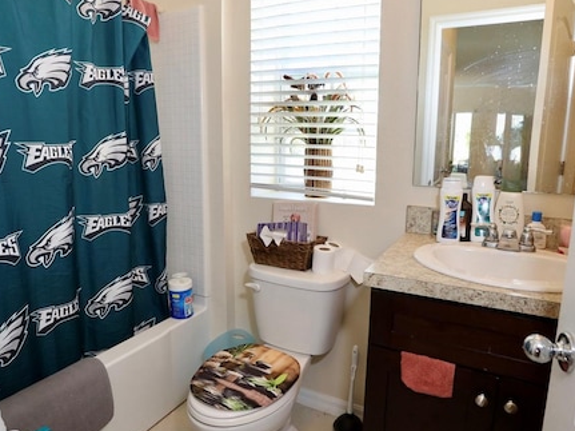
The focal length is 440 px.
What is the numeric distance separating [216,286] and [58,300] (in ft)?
2.33

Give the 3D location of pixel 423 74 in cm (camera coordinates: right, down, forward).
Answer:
(50, -52, 163)

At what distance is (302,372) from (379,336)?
464mm

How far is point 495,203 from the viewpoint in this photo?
1536mm

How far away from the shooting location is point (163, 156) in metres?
2.09

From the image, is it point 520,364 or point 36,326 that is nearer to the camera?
point 520,364

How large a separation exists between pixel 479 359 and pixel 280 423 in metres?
0.69

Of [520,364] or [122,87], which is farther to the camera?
[122,87]

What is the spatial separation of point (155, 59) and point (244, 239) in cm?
95

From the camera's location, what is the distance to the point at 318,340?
1706 millimetres

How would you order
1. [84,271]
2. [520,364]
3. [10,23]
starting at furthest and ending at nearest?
[84,271]
[10,23]
[520,364]

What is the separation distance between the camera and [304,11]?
181 centimetres

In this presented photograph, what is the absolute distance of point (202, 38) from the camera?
75.3 inches

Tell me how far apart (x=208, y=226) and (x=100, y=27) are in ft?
3.12

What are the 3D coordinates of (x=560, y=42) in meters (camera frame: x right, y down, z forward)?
(0.86, -0.55, 1.42)

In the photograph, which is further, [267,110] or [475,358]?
[267,110]

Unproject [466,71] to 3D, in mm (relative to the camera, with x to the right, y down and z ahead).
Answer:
(626, -507, 1566)

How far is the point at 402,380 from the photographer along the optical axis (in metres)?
1.27

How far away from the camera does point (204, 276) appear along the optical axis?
6.85 ft

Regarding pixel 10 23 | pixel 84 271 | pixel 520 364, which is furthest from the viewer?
pixel 84 271

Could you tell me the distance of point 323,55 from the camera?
1812 millimetres

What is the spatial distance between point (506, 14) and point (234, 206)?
4.31ft

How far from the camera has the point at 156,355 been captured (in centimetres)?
184
